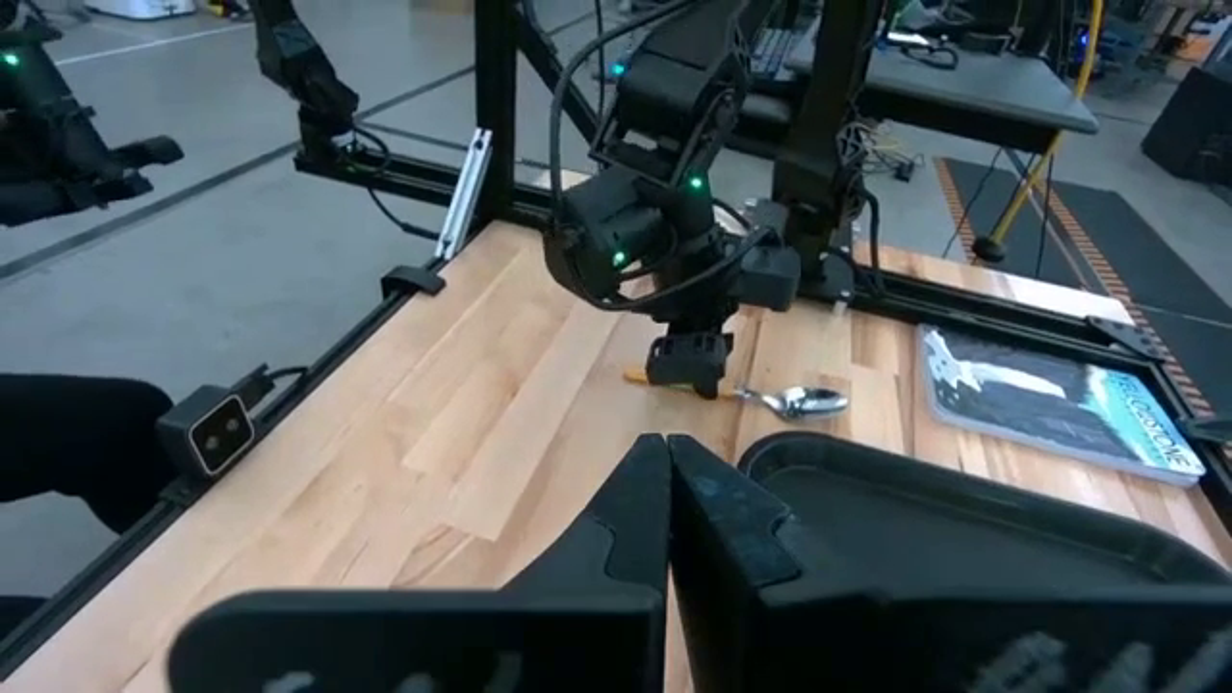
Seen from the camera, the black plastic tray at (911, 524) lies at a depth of 47.5 cm.
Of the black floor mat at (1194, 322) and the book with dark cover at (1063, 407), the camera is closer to the book with dark cover.
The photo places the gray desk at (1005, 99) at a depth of 98.2 cm.
